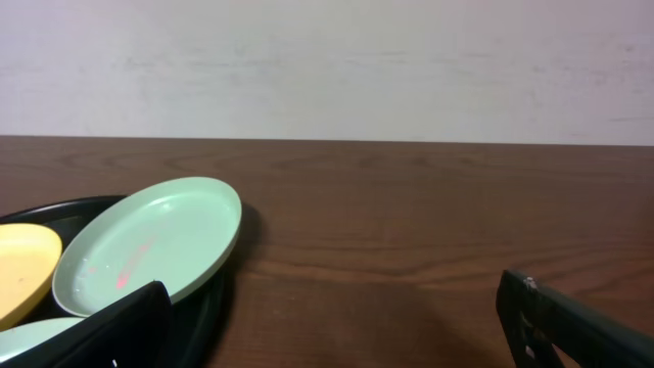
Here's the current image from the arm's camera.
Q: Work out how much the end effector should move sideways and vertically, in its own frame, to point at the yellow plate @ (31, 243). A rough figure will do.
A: It's 0.32 meters to the left and 0.14 meters down.
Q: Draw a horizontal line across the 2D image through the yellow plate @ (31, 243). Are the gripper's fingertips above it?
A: No.
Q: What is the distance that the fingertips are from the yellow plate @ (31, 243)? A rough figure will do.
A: Estimated at 0.42 meters.
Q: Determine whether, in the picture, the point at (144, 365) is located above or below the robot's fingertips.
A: In the picture, the point at (144, 365) is below the robot's fingertips.
